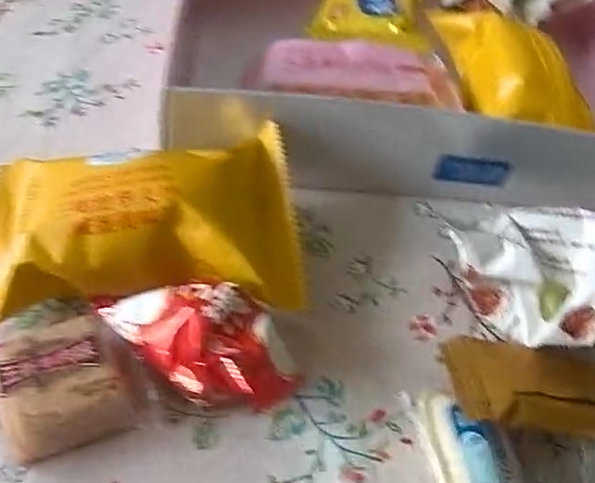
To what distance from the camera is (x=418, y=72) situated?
0.302 metres

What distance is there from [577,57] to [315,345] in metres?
0.284

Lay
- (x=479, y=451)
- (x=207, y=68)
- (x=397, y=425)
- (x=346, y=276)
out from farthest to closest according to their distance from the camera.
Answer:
(x=207, y=68)
(x=346, y=276)
(x=397, y=425)
(x=479, y=451)

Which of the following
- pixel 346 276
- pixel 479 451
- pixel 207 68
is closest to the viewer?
pixel 479 451

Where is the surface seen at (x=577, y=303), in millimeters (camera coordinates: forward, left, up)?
(199, -85, -17)

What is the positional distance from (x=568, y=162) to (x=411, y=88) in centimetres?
7.4

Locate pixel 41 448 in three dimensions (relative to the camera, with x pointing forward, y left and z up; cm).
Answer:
(19.0, 7.8, -5.8)

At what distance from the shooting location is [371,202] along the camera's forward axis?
0.282 meters

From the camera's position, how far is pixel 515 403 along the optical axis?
190 millimetres

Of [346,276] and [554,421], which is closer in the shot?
[554,421]

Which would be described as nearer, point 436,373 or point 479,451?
point 479,451

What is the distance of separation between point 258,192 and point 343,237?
0.048m

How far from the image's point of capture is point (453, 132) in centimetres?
26.2

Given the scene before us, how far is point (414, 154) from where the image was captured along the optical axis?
269 millimetres

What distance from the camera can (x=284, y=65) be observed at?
29.5 cm

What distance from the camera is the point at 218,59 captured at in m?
0.341

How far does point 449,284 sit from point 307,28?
16.4 cm

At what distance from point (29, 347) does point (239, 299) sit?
0.224 ft

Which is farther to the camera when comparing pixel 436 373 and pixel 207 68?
pixel 207 68

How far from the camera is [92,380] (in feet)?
0.642

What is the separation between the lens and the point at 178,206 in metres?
0.214

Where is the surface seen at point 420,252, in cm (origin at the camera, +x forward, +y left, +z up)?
(26.5, -4.7, -0.4)

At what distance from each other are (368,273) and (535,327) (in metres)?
0.066
